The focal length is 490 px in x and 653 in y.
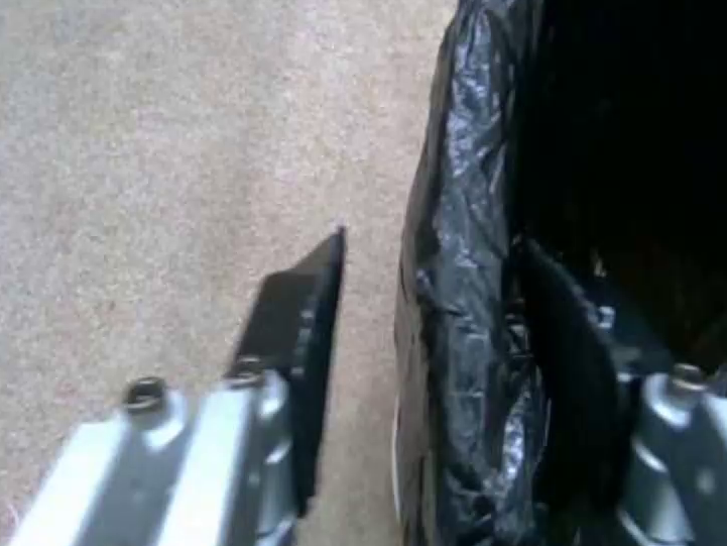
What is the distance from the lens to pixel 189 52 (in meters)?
0.376

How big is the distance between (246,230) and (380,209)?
95 mm

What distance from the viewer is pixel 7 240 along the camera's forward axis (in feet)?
1.085

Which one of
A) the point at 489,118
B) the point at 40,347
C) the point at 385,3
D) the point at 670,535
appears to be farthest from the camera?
the point at 385,3

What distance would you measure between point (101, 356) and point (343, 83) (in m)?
0.222

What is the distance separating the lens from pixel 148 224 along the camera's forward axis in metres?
0.343

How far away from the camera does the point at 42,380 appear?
31.6 centimetres

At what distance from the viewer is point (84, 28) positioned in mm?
373

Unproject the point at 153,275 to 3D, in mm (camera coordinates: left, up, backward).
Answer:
(140, -1, -337)

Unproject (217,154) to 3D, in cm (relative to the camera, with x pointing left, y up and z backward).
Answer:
(10.4, 6.4, -35.9)

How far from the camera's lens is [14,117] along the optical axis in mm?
349

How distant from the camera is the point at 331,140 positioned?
0.370m

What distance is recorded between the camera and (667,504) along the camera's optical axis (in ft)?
0.250

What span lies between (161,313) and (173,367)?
0.094 ft

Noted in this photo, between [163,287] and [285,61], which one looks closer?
[163,287]

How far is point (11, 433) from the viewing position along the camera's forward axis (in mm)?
305

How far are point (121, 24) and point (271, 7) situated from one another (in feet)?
0.365

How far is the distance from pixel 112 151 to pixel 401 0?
240mm

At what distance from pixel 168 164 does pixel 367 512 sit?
0.739ft

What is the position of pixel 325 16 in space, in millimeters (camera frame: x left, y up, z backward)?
(30, 155, -397)

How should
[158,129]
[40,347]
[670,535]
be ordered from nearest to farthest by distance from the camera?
1. [670,535]
2. [40,347]
3. [158,129]

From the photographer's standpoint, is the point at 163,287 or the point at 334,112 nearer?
the point at 163,287

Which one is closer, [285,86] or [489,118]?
[489,118]
